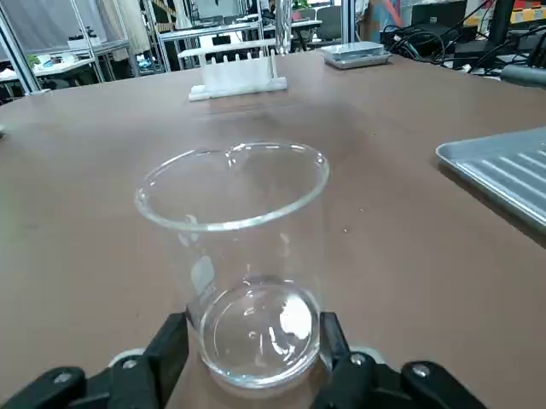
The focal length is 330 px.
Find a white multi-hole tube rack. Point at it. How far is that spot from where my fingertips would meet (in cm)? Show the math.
Where the fingertips would meet: at (255, 321), depth ≈ 15.6 cm
White multi-hole tube rack: at (249, 76), depth ≈ 72.0 cm
Forward = object depth - fingertip depth = 72.0 - 15.6 = 56.4 cm
Right of the fingertips ≈ -4.5 cm
Down from the fingertips ≈ -33.8 cm
Straight-line distance = sqrt(forward^2 + right^2 + down^2) = sqrt(56.4^2 + (-4.5)^2 + (-33.8)^2) = 65.9 cm
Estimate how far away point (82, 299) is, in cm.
22.4
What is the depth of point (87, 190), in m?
0.379
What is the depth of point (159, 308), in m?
0.208
